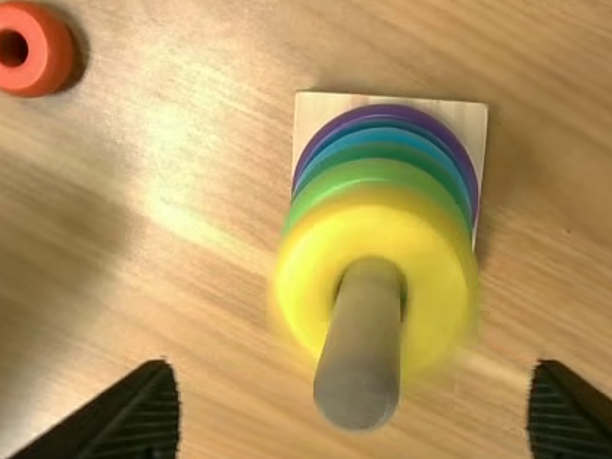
### Work out how far pixel 97,380 is from the camera's viewpoint. Measure in m. Leave out the unit.
0.320

### What's the camera's distance to pixel 336,200? Measure in m. Leave out the unit.
0.140

### What's the depth of the peg at 365,344 in this frame? Measure in m. Leave out the unit.
0.101

### Guess how far pixel 308,383 is from the lens. Measure in m. Leave out the unit.
0.304

### Say the depth of pixel 0,128. Measure in m. Leave out the unit.
0.292

### Quick one: depth of pixel 308,411? Measure in m. Leave out the unit.
0.308

### Camera-to-pixel 130,309 range? Measure in m. Leave out the unit.
0.308

